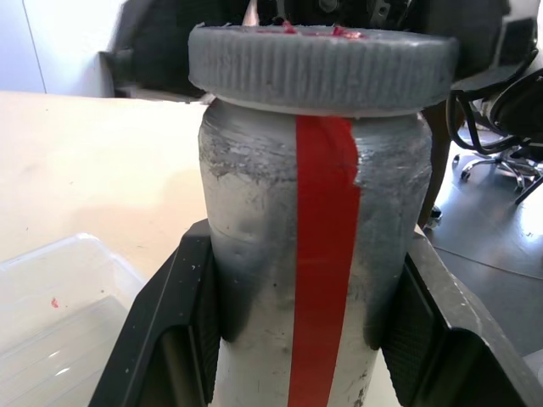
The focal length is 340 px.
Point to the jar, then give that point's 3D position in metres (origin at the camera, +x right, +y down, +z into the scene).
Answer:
(314, 255), at (0.008, 0.009, 0.060)

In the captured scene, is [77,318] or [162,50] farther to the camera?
[77,318]

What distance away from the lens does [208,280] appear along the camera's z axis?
67mm

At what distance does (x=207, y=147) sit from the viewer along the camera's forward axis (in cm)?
6.2

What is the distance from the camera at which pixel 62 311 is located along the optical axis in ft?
0.609

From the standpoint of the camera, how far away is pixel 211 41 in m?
0.055

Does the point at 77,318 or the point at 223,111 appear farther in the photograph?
the point at 77,318

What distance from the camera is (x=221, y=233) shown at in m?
0.066

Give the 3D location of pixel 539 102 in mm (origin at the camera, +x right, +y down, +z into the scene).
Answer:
(211, -81, 261)

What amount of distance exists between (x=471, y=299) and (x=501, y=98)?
282mm

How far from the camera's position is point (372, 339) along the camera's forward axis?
0.074 metres

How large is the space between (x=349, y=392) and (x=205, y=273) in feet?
0.154

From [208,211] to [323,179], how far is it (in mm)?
26

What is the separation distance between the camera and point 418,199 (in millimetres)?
63

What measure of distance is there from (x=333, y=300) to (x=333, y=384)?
0.027 metres

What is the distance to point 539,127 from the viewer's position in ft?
0.911

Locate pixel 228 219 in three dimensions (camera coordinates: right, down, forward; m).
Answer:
(-0.008, 0.003, 0.062)
